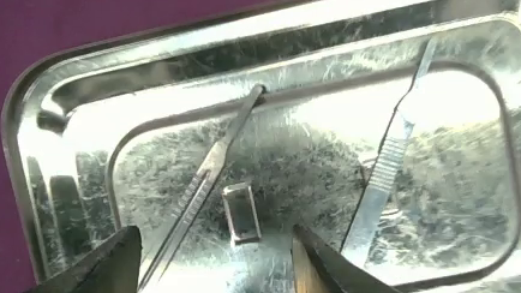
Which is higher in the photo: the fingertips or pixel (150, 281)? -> the fingertips
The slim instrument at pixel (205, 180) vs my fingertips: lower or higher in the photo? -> higher
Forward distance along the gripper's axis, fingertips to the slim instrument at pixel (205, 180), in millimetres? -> 51 mm
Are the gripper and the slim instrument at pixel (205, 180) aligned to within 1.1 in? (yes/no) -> no
